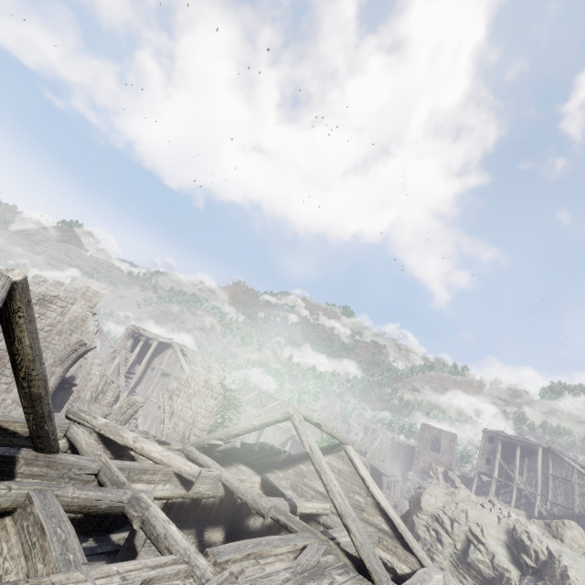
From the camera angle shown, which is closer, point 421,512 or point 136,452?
point 136,452

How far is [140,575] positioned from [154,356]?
32.1 m

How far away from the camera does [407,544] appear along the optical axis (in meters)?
10.7

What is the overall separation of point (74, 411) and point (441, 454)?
194 feet

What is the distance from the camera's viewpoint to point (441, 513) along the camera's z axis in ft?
61.5

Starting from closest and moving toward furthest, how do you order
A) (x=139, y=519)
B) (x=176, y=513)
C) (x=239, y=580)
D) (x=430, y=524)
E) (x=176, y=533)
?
(x=239, y=580) → (x=176, y=533) → (x=139, y=519) → (x=176, y=513) → (x=430, y=524)

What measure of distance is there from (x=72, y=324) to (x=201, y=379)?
1291 centimetres

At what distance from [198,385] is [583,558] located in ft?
74.4

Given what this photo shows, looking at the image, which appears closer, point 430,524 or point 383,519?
point 383,519

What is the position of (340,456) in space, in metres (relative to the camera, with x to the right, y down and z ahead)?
(2.25, 7.69, 13.71)

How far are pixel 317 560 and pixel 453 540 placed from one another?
15.9 m

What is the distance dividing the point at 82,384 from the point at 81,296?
24.2ft

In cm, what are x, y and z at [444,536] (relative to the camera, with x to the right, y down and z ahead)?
(915, 1465, 1759)

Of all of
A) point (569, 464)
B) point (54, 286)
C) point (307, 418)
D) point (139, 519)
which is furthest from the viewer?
point (569, 464)

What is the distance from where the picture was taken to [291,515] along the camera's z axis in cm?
930

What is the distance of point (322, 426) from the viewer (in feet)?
39.7

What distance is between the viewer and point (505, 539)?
16.4 m

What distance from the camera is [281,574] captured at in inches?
238

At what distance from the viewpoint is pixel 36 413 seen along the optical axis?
5988 mm

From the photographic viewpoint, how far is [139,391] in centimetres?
3134

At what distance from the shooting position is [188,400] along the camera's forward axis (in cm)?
1519

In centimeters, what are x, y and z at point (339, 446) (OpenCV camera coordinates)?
(223, 729, 1384)

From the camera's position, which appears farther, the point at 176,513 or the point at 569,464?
the point at 569,464
